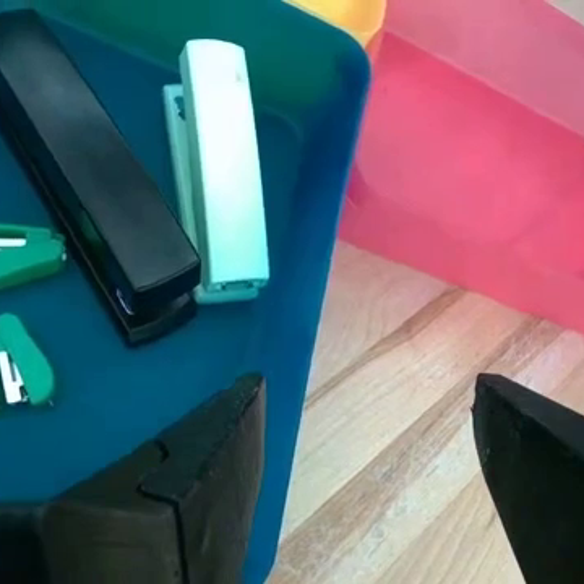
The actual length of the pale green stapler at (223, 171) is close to 4.7 in.
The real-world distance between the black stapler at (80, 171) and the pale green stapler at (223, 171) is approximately 2.3 in.
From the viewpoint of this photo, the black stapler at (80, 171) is 7.9 in away.
